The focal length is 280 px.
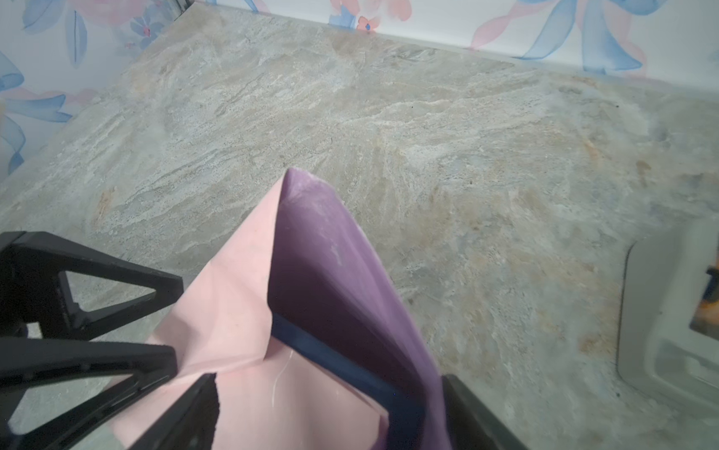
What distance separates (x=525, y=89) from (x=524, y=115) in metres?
0.041

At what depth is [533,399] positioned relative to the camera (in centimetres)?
22.8

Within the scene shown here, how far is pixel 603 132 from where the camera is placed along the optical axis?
0.332 metres

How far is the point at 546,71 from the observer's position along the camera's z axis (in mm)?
378

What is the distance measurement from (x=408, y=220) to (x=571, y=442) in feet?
0.641

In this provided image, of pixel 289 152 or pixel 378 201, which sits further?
pixel 289 152

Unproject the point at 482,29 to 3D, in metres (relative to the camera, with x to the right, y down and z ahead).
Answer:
(0.162, -0.247, 0.407)

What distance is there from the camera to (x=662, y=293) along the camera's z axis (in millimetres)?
225

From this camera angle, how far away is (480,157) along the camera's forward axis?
12.91 inches

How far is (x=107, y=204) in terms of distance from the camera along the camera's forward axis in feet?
1.095

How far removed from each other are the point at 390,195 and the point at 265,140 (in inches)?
7.13

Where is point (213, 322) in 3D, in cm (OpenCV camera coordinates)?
(-7.0, 4.3, 12.8)

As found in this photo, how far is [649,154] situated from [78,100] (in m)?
0.832

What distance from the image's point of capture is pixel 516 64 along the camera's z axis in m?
0.388

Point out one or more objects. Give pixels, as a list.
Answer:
- beige tape dispenser (684, 322)
- gift box (328, 353)

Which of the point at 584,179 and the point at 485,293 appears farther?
the point at 584,179

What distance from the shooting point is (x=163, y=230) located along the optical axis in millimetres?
311

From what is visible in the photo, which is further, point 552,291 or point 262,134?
point 262,134
